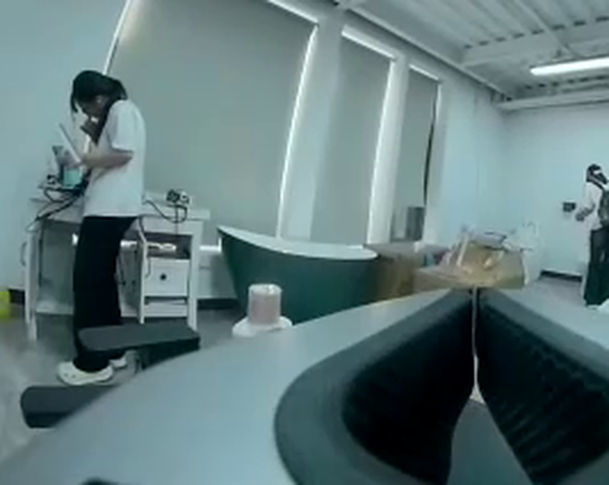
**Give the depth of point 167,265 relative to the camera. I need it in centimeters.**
265.6 centimeters from the camera.

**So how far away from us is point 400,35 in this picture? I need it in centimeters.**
346.7 centimeters or so.

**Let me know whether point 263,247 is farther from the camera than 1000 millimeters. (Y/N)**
Y.

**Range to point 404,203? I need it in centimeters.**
Looks like 447.5 centimeters.

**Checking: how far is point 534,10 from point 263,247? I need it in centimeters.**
Roughly 344.6 centimeters.

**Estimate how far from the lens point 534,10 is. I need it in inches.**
Estimated at 93.9 inches.

